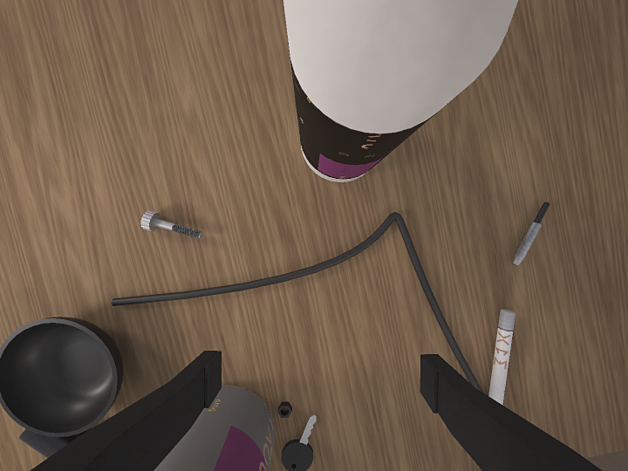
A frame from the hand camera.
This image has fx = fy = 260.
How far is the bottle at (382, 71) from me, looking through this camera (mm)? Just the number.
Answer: 61
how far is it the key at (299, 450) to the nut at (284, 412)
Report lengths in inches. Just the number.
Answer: 1.3
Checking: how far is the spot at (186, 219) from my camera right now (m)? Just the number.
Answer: 0.200
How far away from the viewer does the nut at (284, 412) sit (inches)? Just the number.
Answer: 8.2
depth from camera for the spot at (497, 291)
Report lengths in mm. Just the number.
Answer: 207
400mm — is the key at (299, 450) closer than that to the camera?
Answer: yes
